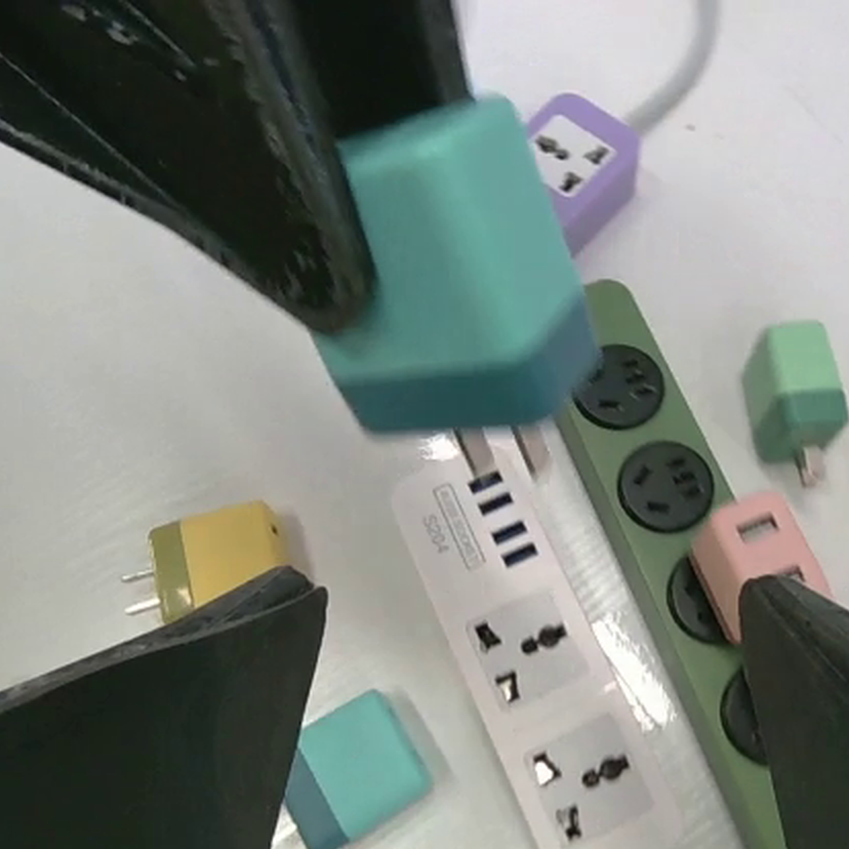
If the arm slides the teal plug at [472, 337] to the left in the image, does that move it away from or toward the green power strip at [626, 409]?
away from

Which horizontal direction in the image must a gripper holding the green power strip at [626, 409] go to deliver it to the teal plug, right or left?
left

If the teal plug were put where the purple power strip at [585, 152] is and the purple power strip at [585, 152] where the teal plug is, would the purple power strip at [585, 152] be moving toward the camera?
yes

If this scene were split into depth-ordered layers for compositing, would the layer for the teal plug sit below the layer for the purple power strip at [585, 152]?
no

